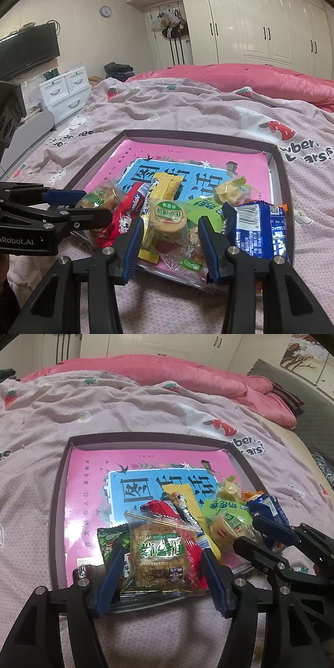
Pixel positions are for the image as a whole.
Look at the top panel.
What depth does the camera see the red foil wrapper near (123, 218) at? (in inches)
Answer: 5.8 inches or so.
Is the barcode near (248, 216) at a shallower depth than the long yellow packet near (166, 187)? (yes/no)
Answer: yes
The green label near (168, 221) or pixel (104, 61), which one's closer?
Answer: The green label near (168, 221) is nearer the lens.
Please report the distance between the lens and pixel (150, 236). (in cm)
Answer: It's about 13.5 centimeters away.
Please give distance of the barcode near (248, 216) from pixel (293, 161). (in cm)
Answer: The distance is about 19.1 centimeters.
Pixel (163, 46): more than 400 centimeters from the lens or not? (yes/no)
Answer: no
